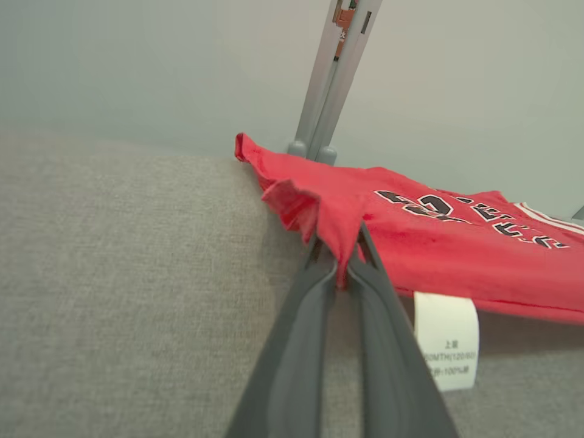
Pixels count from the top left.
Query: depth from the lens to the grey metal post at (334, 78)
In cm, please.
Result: approximately 54.1 cm
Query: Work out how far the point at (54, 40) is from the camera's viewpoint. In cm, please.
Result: approximately 46.9 cm
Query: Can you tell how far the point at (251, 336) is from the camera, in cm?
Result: approximately 15.6 cm
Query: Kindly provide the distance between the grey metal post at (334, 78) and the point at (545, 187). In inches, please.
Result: approximately 28.5 in
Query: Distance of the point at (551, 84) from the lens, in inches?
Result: approximately 22.1 in
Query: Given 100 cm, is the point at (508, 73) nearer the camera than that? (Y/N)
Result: Y
